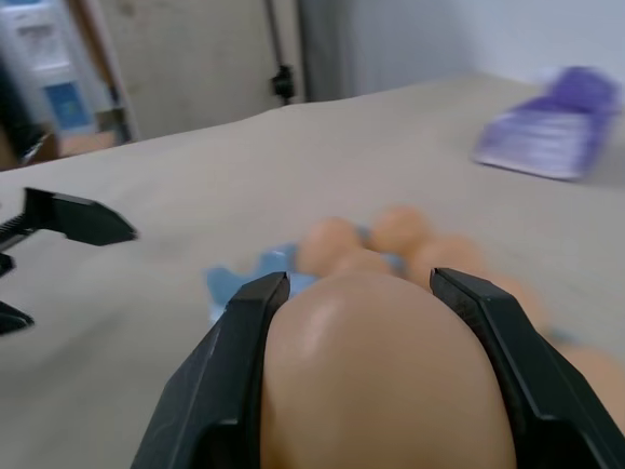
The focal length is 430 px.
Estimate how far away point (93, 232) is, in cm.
26.0
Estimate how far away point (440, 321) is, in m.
0.069
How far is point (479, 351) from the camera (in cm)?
6.8
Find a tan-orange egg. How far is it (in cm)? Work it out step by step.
Location: (331, 237)
Edges: (297, 269), (352, 223)
Size in pixels = sqrt((352 - 297)^2 + (269 - 223)^2) = 72 px
Real size: about 4.5 cm
Distance from the camera = focal length * real size / size in pixels = 430 * 4.5 / 72 = 26.9 cm
